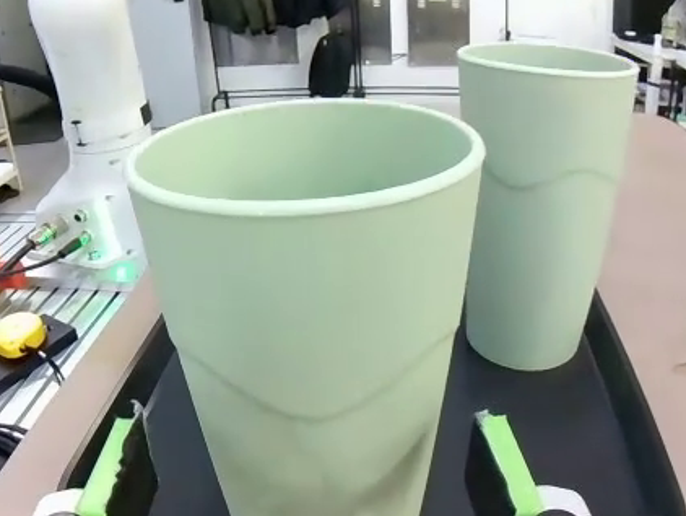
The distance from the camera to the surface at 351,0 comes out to 139 inches.
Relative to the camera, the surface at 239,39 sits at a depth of 148 inches.
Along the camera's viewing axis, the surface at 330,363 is 5 inches out.
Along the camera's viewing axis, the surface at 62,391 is 12 inches out.
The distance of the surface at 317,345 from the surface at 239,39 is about 157 inches.
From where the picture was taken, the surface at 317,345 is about 5 inches away.
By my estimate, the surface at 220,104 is 156 inches from the camera.
